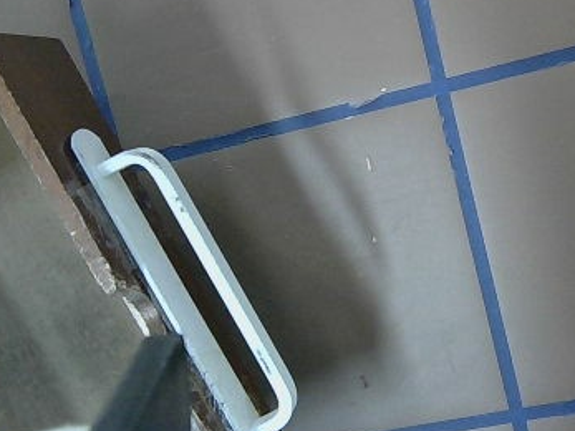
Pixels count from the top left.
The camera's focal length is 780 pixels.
tool tip to the white handle at (x=254, y=426) along axis = 215 mm
claw alignment to the white handle at (x=254, y=426) = left 73 mm / down 148 mm
